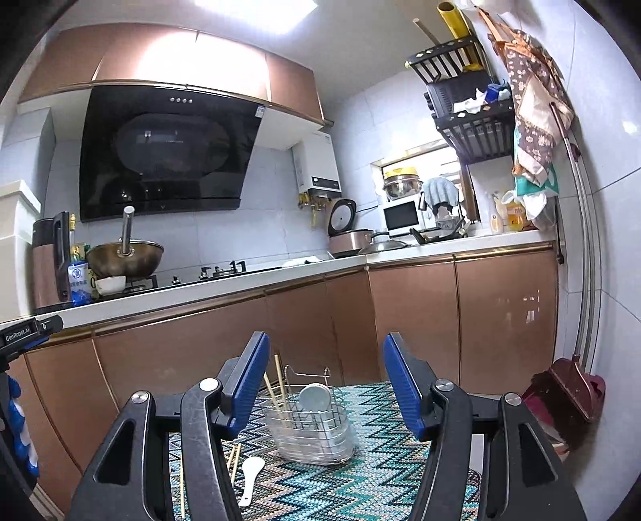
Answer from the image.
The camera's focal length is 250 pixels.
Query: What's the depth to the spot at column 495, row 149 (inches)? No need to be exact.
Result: 40 in.
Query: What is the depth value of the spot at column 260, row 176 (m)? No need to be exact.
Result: 1.50 m.
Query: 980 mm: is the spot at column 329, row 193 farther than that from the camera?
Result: Yes.
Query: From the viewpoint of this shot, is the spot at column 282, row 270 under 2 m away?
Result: Yes.
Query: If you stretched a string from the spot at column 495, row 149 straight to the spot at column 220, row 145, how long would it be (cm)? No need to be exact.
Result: 146 cm.
